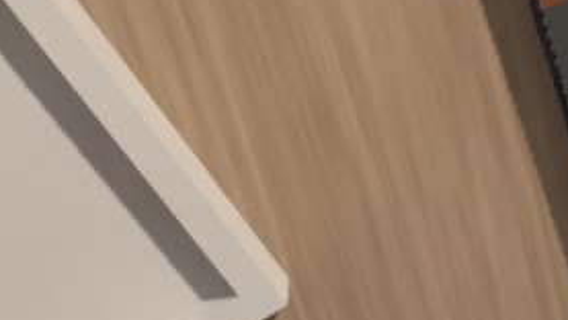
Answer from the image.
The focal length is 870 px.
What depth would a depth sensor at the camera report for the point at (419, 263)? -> 7.0 in.
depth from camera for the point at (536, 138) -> 6.6 in.
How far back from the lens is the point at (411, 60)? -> 6.5 in.
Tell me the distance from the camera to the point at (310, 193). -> 6.8 in.
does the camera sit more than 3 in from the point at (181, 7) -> Yes.
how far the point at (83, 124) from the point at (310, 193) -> 1.8 in.
